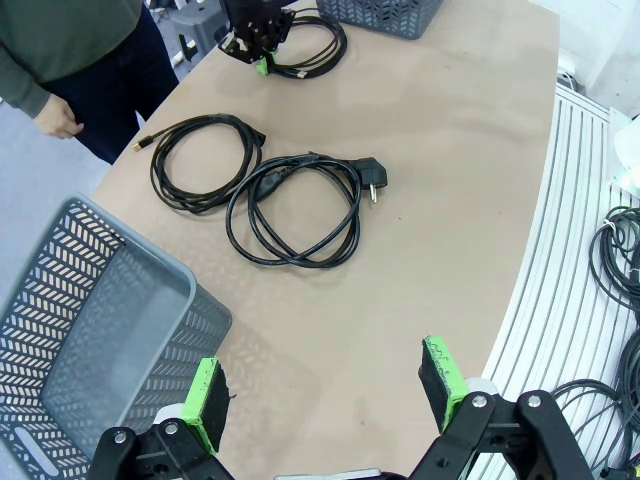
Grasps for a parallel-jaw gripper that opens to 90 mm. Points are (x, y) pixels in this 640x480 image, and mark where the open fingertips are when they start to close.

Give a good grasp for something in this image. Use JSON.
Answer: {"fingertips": [[245, 231], [279, 220]]}

